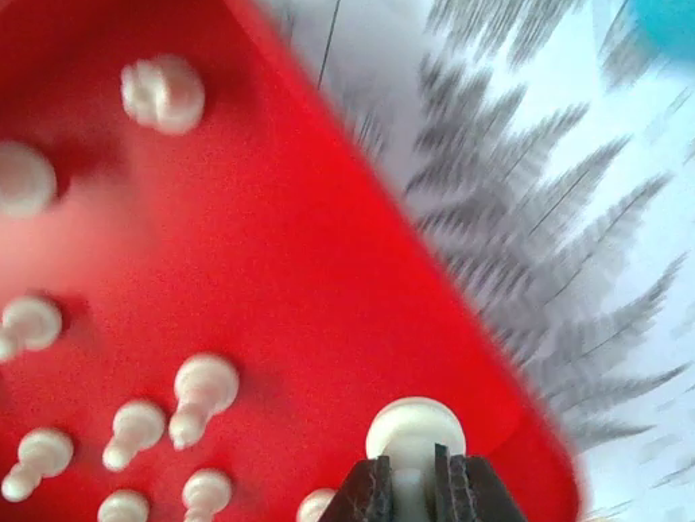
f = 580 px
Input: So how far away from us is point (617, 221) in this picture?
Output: About 18.6 centimeters.
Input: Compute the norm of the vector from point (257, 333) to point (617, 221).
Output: About 12.5 centimeters.
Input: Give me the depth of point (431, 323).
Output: About 18.9 centimeters.
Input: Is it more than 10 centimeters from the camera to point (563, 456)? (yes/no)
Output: Yes.
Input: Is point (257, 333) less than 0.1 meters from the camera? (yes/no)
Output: No.
